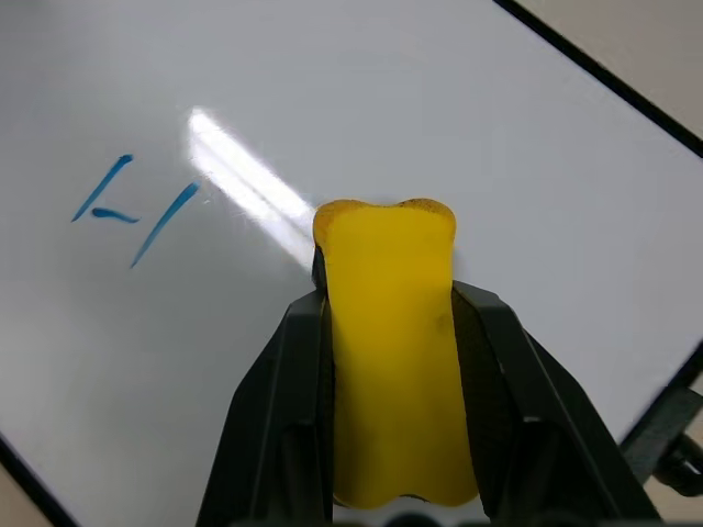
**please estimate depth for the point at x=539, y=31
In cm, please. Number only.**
13.1

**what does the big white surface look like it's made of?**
smooth, glossy whiteboard material

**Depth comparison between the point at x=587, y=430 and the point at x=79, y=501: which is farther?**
point at x=79, y=501

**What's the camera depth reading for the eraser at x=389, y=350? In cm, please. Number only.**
8.9

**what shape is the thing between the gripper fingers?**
long block with wavy ends

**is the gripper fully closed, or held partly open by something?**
partly open, gripping an object

